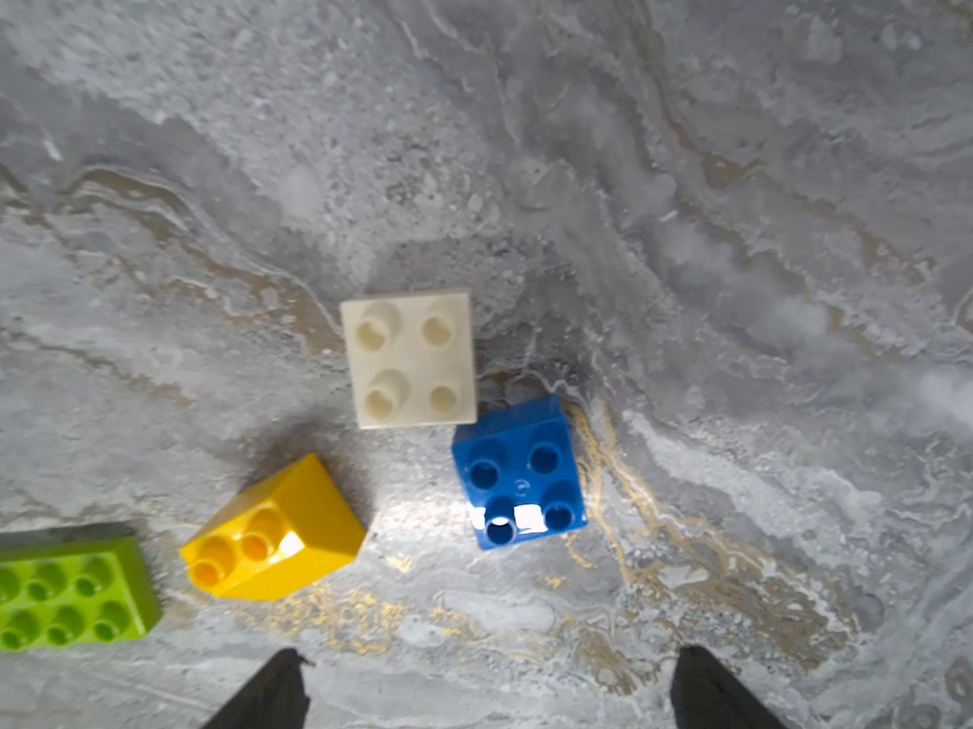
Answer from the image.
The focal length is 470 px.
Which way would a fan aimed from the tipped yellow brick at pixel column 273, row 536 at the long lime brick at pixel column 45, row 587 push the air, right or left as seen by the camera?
Left.
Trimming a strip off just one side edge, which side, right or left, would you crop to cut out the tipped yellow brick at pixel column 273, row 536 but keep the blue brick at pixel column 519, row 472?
Left.
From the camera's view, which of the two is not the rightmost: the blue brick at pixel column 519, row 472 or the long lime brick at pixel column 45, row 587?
The long lime brick.
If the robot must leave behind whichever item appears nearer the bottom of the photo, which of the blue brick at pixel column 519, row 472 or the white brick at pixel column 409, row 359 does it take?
The white brick.
